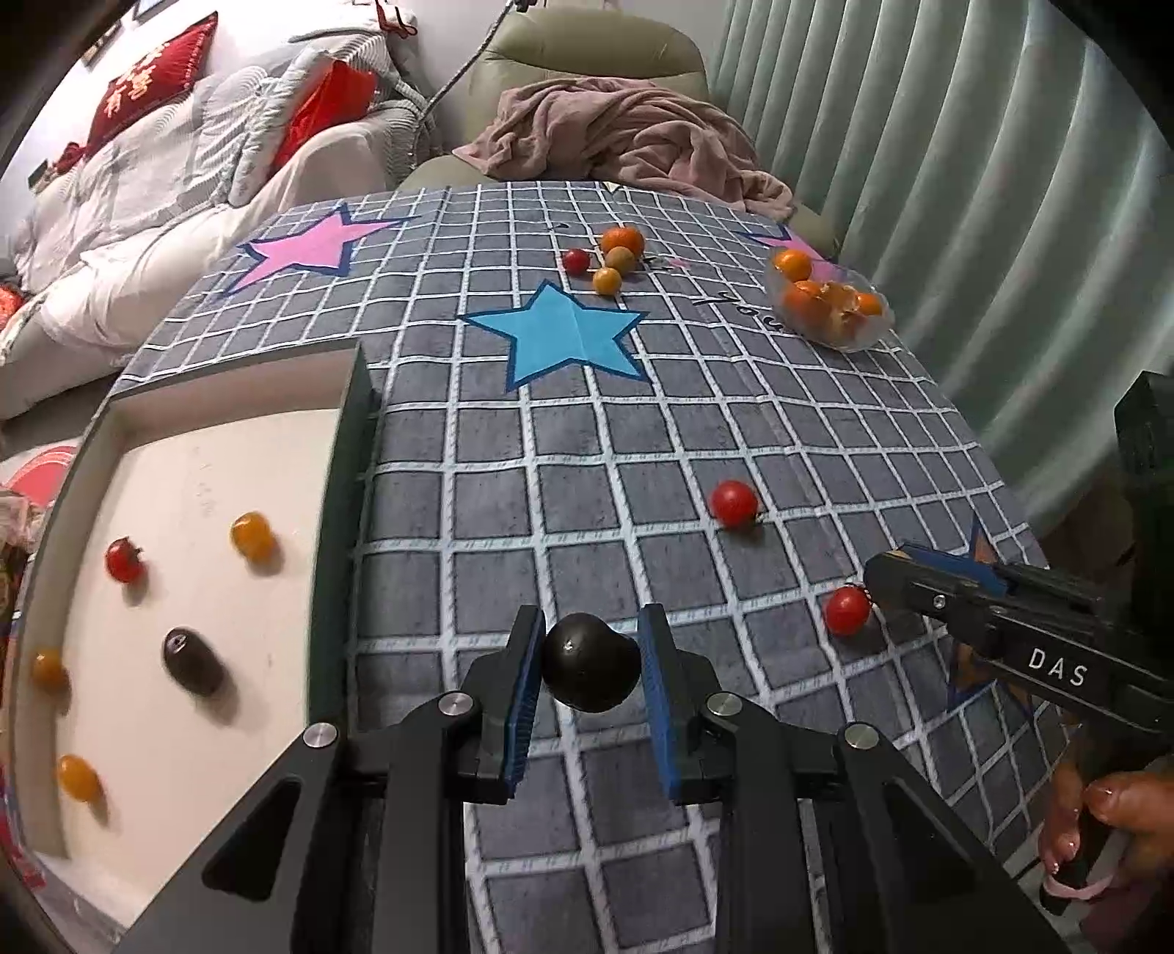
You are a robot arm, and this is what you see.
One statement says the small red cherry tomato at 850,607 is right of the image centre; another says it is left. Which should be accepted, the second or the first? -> The first.
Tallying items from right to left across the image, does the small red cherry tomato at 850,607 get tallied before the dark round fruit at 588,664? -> Yes.
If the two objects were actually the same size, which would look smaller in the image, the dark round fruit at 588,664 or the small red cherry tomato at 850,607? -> The small red cherry tomato.
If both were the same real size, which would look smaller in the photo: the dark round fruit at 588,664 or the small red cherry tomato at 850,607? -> The small red cherry tomato.
